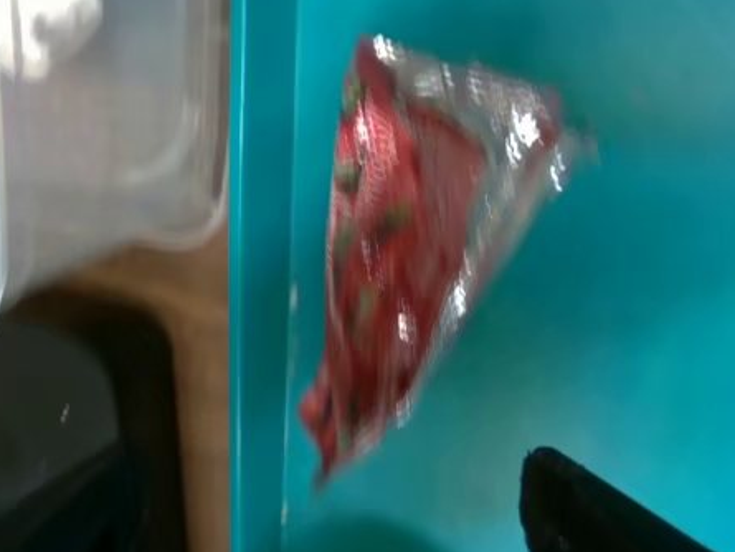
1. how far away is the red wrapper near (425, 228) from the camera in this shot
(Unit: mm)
151 millimeters
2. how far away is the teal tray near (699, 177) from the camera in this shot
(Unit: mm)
148 millimeters
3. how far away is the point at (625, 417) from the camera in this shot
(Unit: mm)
170 millimeters
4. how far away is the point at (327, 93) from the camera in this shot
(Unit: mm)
168 millimeters
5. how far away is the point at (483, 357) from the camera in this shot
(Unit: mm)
178 millimeters
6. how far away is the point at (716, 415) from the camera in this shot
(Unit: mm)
162 millimeters
